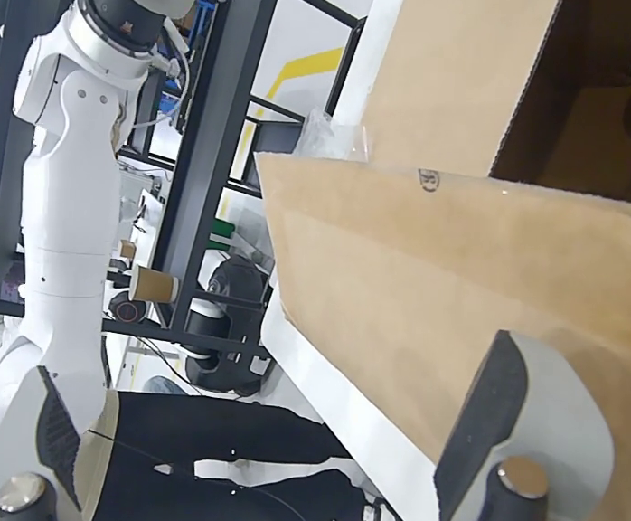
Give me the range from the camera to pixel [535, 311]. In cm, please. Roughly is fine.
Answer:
About 11 centimetres from the camera.
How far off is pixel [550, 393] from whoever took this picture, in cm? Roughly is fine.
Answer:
Estimated at 8 centimetres.
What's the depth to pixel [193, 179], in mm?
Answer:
873 millimetres or so.
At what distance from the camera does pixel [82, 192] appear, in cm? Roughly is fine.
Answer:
Pixel [82, 192] sits about 42 centimetres away.
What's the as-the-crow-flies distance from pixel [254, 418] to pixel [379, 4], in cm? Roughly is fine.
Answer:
84 centimetres or so.
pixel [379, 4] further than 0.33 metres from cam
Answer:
Yep.
